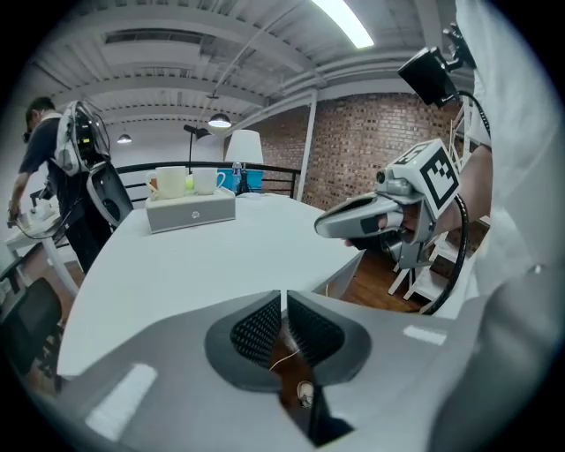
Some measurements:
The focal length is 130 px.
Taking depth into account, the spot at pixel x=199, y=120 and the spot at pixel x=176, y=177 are 579.7cm apart.
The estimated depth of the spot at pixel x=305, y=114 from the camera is 226.4cm.
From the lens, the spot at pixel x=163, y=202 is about 26.6cm away.
